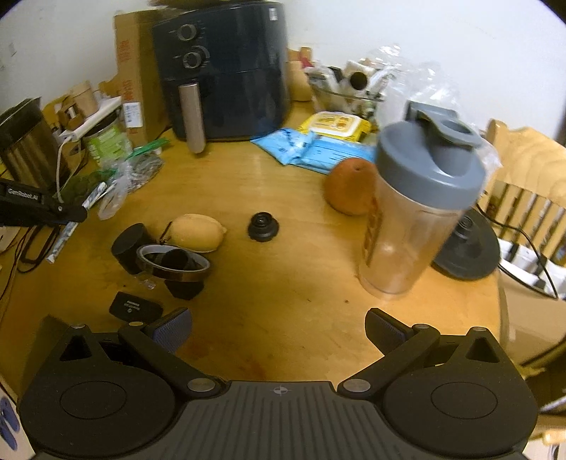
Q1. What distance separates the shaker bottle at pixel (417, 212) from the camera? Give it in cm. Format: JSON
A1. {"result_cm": 17.1}

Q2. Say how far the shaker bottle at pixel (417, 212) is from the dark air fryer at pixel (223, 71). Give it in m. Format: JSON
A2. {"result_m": 0.401}

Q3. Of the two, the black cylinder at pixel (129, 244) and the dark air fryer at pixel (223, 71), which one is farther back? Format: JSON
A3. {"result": "dark air fryer"}

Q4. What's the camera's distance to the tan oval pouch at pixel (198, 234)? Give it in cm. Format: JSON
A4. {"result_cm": 30.2}

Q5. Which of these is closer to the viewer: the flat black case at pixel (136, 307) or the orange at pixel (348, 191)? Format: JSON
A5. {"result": "flat black case"}

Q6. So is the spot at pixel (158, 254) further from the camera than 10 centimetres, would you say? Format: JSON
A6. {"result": true}

